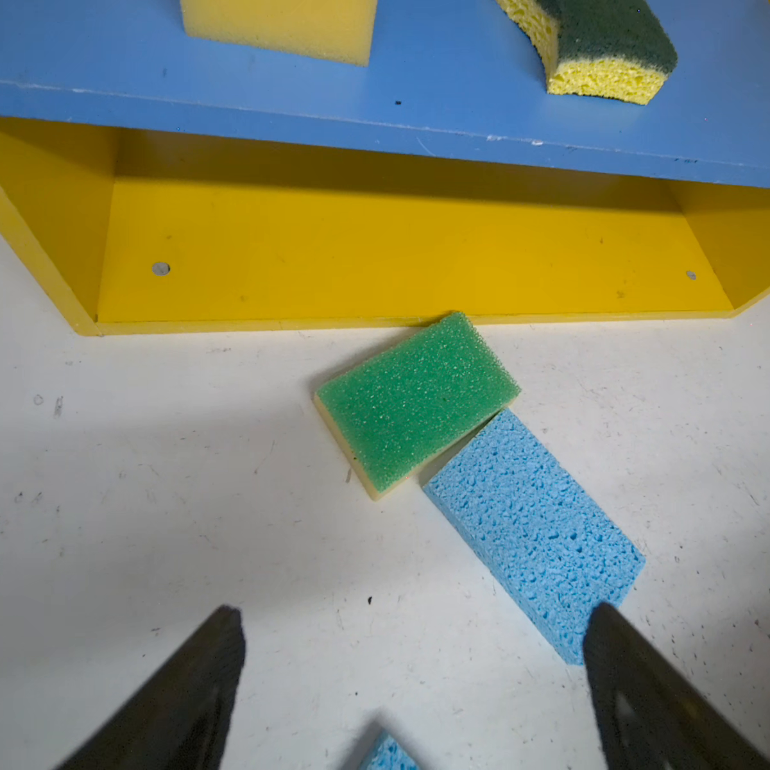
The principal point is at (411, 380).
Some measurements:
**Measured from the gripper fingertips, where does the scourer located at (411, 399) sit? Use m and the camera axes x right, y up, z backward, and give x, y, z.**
(0.001, 0.037, -0.168)

